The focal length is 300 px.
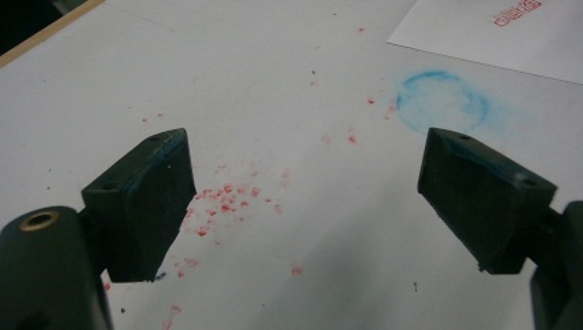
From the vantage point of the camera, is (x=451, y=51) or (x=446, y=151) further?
(x=451, y=51)

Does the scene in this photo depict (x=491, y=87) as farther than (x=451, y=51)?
No

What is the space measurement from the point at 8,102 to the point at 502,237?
37.7cm

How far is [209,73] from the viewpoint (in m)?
0.227

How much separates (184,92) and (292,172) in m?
0.115

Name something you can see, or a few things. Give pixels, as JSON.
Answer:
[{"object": "ring", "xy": [444, 103]}]

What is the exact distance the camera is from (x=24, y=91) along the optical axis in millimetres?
277

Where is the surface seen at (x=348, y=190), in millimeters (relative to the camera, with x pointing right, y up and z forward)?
(28, -12, 148)

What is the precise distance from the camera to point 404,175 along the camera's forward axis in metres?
0.146

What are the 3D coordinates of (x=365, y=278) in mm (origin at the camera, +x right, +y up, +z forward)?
(31, -47, 125)

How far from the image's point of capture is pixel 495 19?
0.190 meters

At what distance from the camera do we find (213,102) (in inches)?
8.18

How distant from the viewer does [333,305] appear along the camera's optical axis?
0.399 ft

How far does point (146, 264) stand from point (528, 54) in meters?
0.215

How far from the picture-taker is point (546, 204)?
0.067 m

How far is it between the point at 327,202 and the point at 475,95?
0.101m

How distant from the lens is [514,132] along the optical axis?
145 millimetres

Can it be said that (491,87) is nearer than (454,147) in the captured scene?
No
